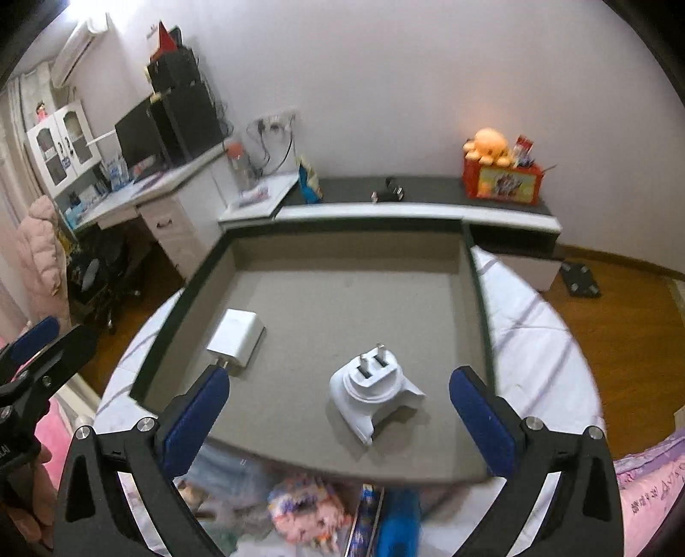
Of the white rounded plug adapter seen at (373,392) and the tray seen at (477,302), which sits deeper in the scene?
the tray
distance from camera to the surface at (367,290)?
26.9 centimetres
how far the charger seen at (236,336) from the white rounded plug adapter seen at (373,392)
14.1 centimetres
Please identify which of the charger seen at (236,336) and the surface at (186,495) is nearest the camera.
the surface at (186,495)
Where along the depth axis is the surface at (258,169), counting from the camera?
125.0 centimetres
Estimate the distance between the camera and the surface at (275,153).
116.4 centimetres
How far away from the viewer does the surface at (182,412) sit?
6.9 centimetres
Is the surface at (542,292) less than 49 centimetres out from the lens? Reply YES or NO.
NO
